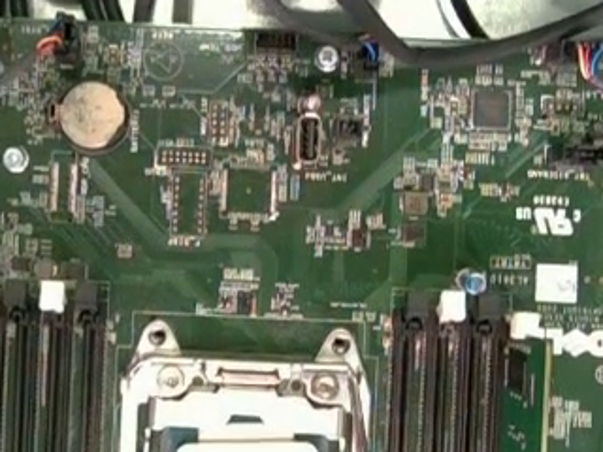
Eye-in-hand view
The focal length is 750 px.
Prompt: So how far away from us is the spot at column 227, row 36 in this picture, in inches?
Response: From the lens, the spot at column 227, row 36 is about 9.1in away.

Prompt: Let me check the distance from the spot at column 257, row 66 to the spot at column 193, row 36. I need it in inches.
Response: The distance of the spot at column 257, row 66 from the spot at column 193, row 36 is about 0.9in.

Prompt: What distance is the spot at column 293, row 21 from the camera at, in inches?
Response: The picture puts the spot at column 293, row 21 at a depth of 9.5in.

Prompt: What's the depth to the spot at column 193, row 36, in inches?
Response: The z-distance from the camera to the spot at column 193, row 36 is 9.0in.

